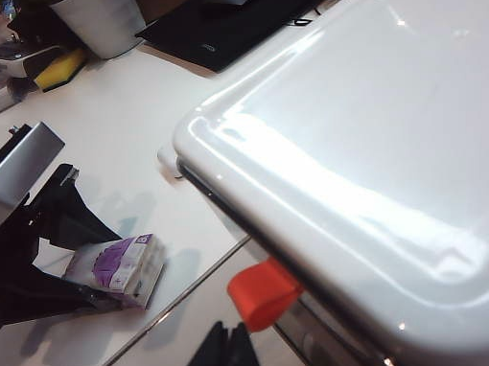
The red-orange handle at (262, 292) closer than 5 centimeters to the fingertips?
yep

